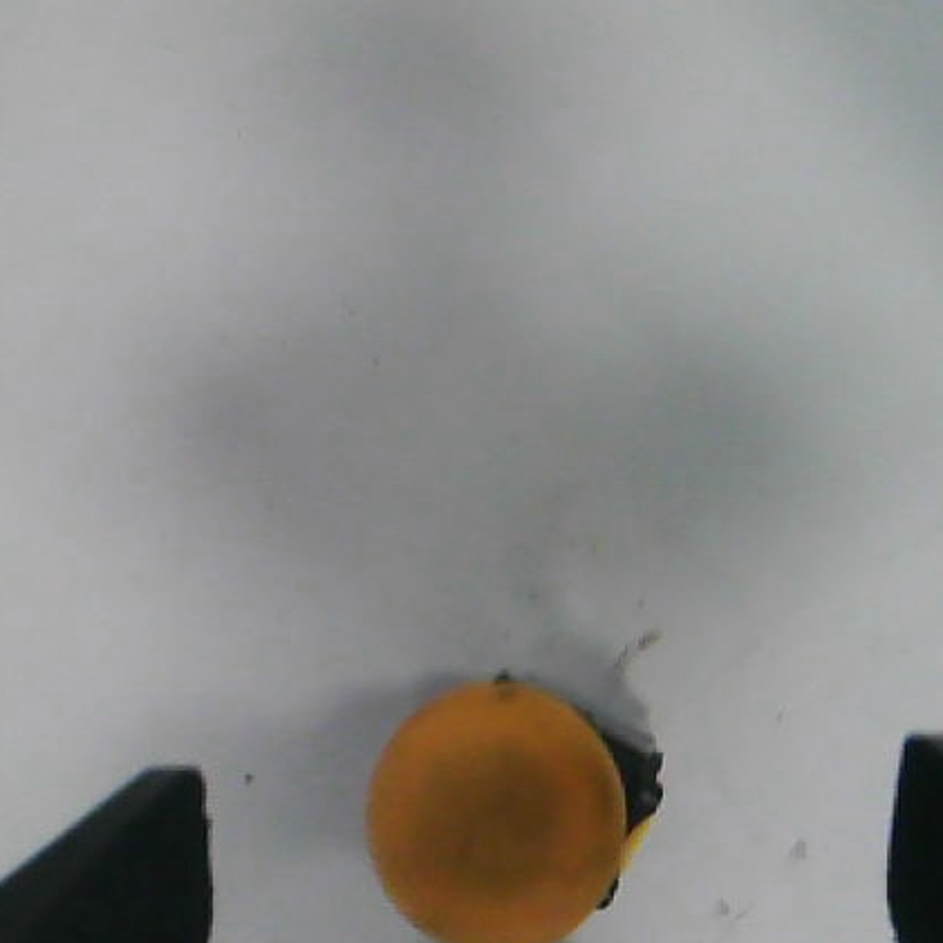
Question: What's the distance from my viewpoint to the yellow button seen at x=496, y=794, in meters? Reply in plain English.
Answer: The camera sees the yellow button seen at x=496, y=794 at a depth of 0.157 m.

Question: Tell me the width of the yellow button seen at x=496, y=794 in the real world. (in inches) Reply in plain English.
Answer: Side to side, the width of the yellow button seen at x=496, y=794 is about 1.5 in.

